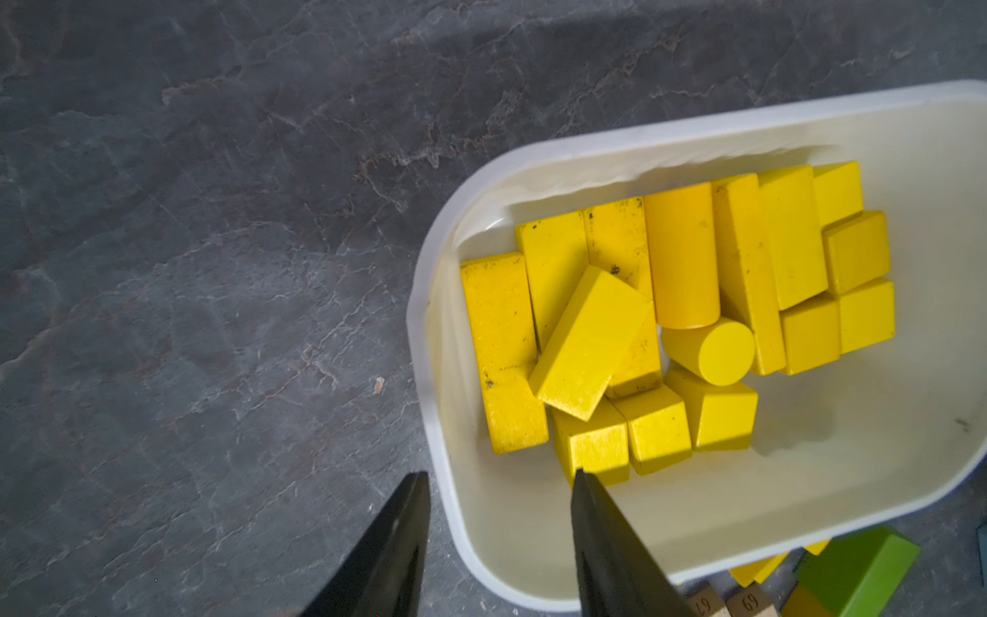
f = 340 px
Estimate the yellow building block at (495,279)'s real width, not how big it looks in the image. Roughly is fine. roughly 28mm
How long is the yellow building block at (495,279) from one end to the other? Roughly is fine. roughly 90mm
Compare the depth of the yellow cube at (858,255) and the green block at (855,577). Which is farther? the green block
